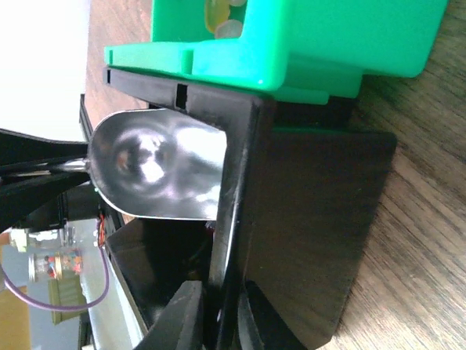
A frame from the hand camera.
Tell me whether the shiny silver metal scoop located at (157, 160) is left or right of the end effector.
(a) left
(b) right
(a) left

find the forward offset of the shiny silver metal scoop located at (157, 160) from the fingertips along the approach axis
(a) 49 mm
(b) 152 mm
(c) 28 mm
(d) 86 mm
(d) 86 mm

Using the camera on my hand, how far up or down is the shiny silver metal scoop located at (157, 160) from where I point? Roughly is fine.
up 14 mm

